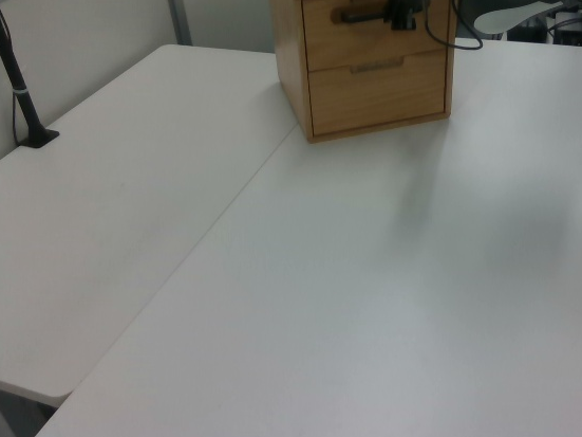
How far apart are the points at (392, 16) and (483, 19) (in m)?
0.27
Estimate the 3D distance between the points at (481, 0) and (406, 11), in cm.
21.7
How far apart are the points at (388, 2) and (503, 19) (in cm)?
32.2
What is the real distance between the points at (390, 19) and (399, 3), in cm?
7.1
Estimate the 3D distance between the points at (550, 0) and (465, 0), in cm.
13.1
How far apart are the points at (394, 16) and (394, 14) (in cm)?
0.8
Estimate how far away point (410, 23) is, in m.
1.18
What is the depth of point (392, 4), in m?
1.26
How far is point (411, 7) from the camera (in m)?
1.16
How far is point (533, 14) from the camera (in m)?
0.98
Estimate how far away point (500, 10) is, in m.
0.97
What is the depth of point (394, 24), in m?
1.22
